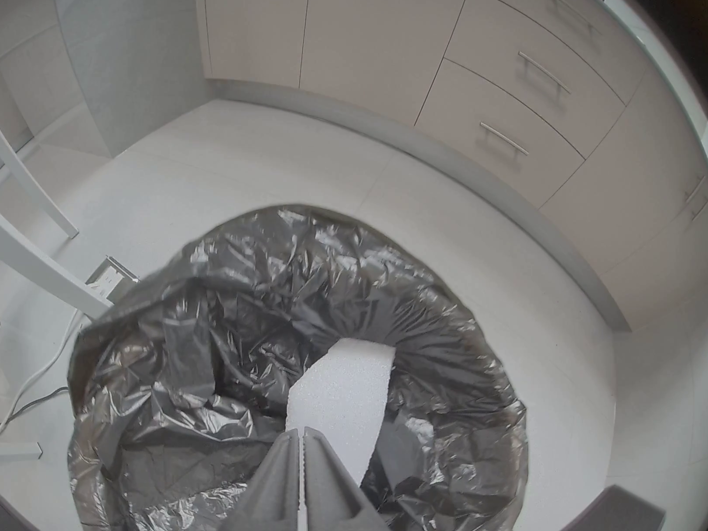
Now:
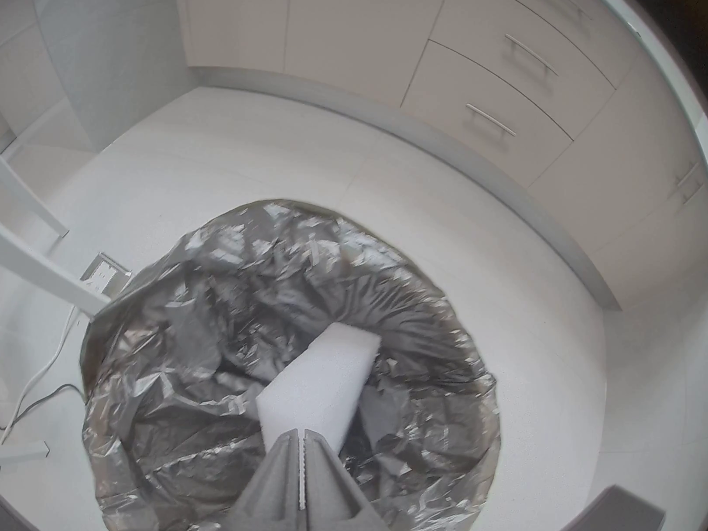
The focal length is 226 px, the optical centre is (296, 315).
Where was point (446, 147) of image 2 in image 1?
[460, 166]
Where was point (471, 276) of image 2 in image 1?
[486, 296]
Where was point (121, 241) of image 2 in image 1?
[130, 247]
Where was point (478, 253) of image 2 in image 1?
[492, 273]
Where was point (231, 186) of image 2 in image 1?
[245, 198]
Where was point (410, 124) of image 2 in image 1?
[424, 142]
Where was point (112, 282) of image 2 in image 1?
[118, 287]
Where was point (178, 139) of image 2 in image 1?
[193, 149]
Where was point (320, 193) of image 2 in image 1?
[334, 209]
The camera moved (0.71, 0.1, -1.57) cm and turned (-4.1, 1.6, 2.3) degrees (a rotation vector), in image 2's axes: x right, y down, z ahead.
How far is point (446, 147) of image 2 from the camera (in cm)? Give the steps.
In image 1: (460, 166)
Lens distortion: too large to triangulate
Depth ≈ 51.6 cm
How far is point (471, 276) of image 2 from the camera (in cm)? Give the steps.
In image 1: (486, 296)
Lens distortion: too large to triangulate
Depth ≈ 43.9 cm
